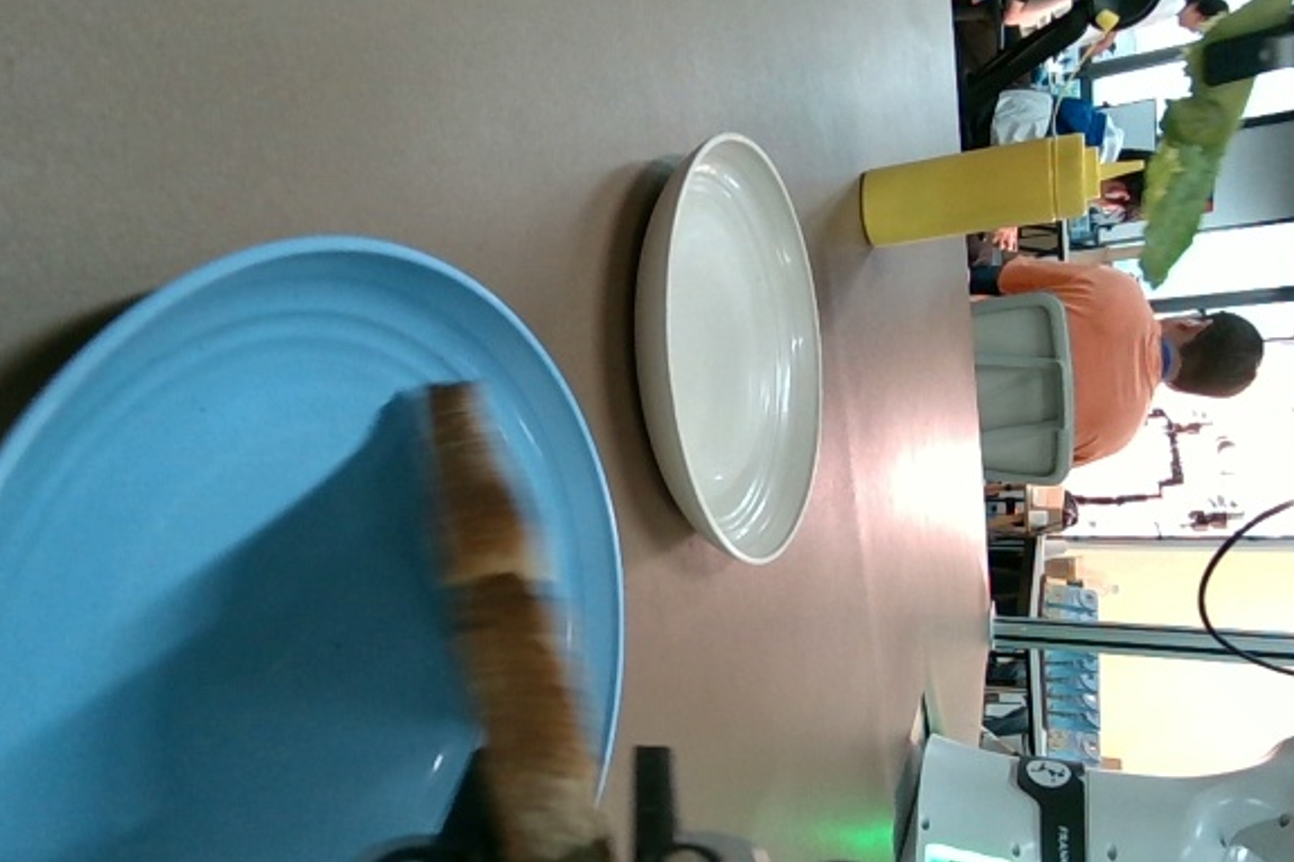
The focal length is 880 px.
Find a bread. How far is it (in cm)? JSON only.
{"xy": [505, 665], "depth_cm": 14.4}
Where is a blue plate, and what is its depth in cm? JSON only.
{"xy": [196, 595], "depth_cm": 17.8}
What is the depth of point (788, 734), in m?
0.530
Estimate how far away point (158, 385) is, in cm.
16.8
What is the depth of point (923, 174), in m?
0.708
